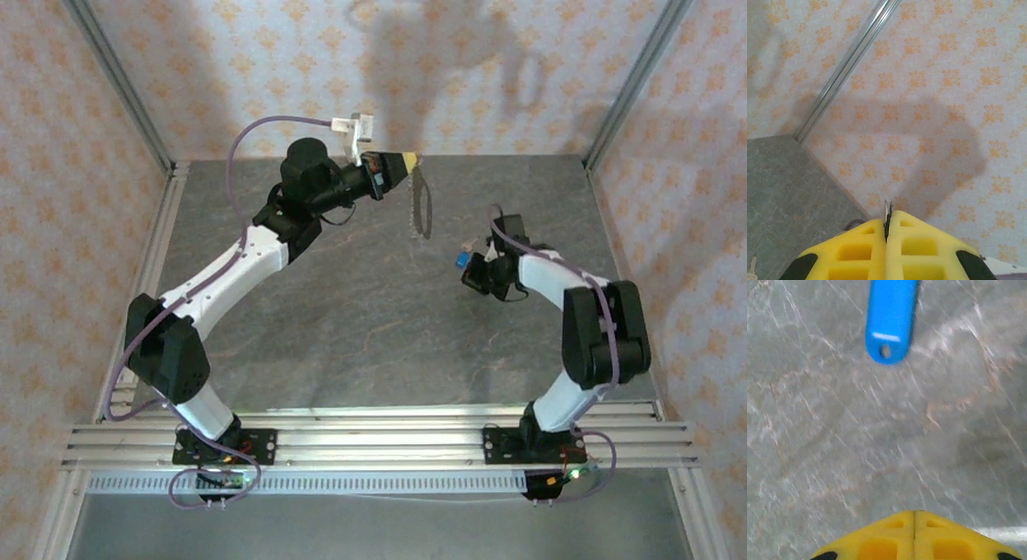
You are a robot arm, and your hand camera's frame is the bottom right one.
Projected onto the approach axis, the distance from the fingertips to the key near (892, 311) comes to 4.7 centimetres.
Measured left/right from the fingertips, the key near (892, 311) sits 1.0 centimetres to the left.
